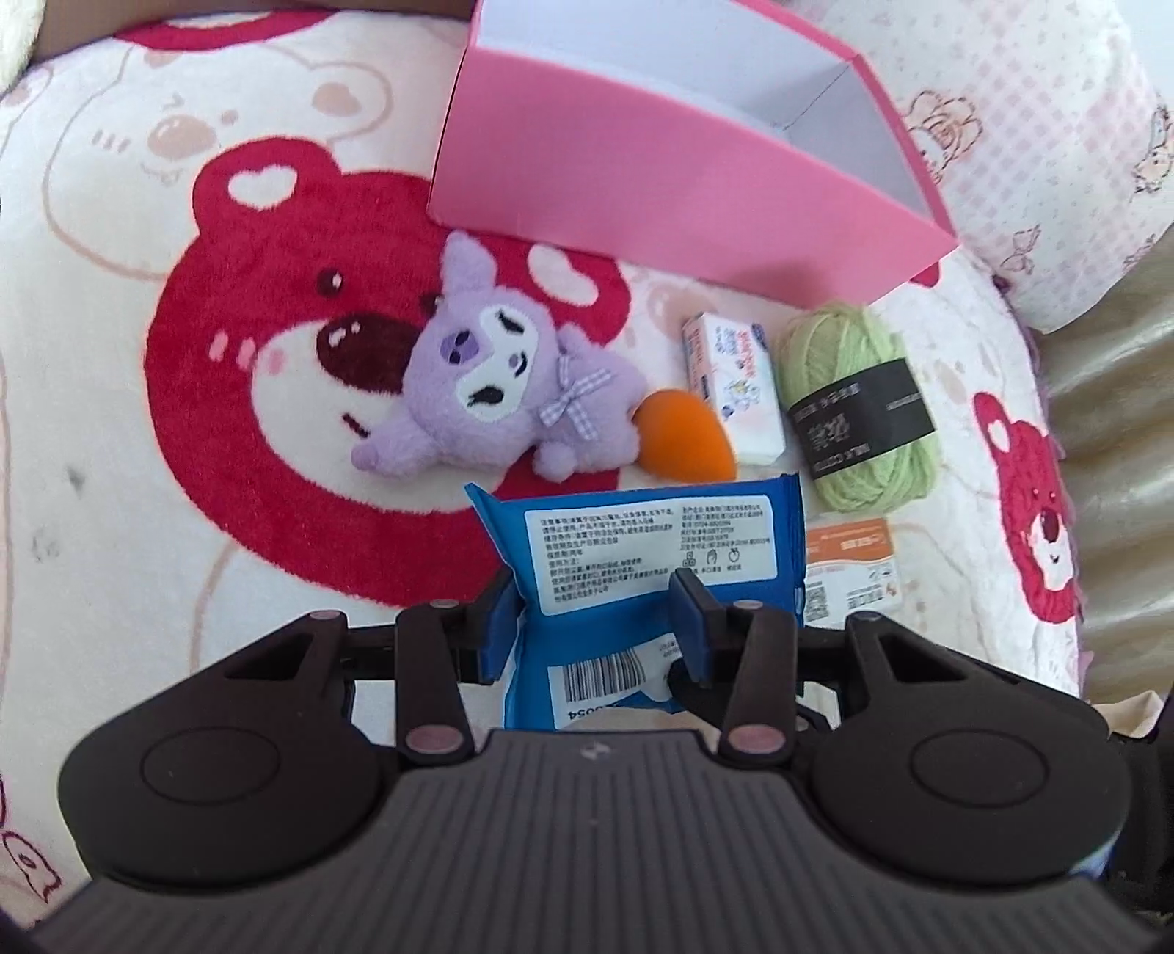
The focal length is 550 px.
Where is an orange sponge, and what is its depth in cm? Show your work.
Position in the image: (687, 434)
Endpoints: (640, 440), (726, 433)
Size in the image = √((726 - 640)² + (440 - 433)²) = 86 px
Physical size ≈ 4.0 cm
Depth = focal length × physical size / size in the image = 550 × 4.0 / 86 = 25.6 cm
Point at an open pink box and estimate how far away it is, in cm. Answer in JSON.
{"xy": [646, 184], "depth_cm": 23.1}
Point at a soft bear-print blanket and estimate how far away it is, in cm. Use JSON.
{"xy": [221, 441], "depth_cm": 18.3}
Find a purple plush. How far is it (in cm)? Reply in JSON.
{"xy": [500, 375], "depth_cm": 20.5}
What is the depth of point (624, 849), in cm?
4.3
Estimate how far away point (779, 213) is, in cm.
24.6
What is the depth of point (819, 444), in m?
0.272
